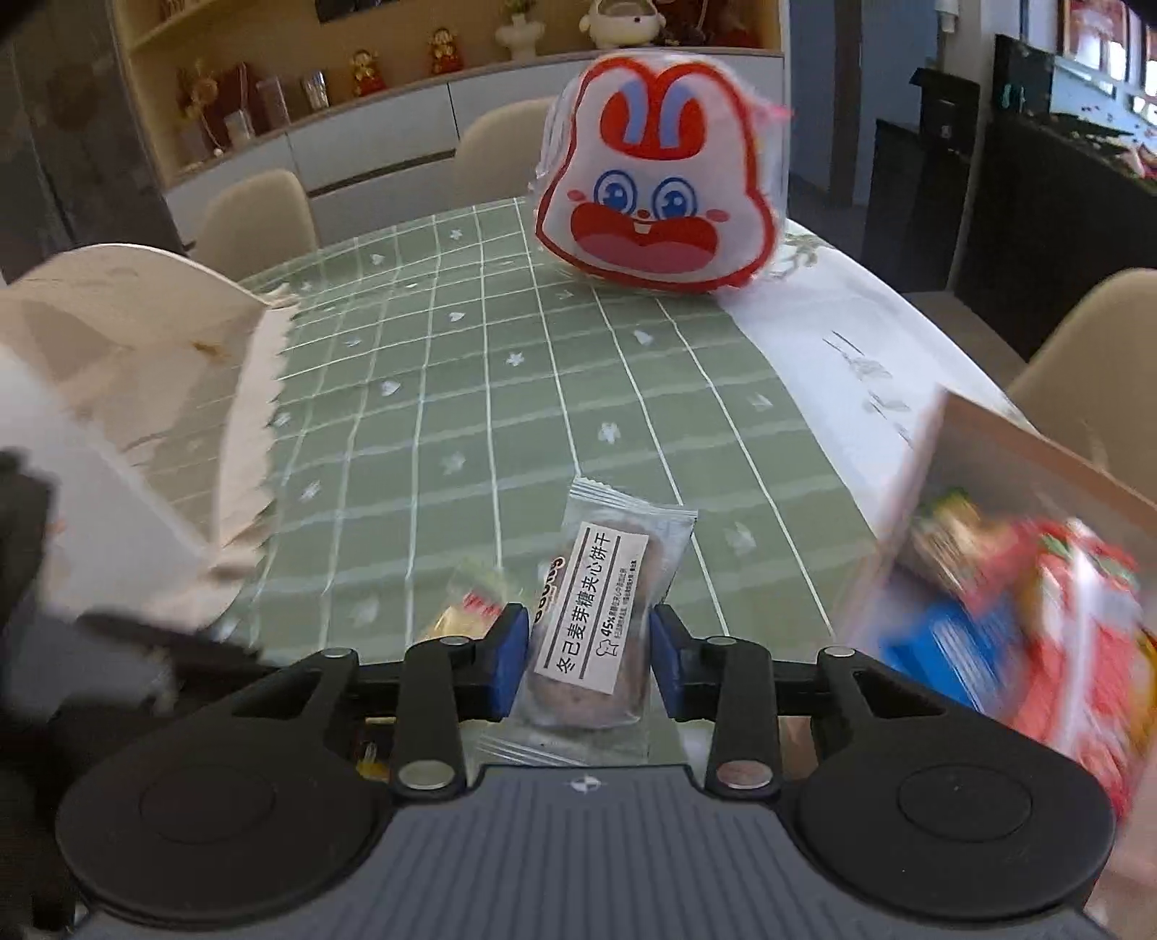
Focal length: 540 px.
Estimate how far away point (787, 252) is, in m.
0.478
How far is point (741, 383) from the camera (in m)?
0.352
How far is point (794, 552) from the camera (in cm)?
26.0
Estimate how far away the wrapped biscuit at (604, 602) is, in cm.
13.7
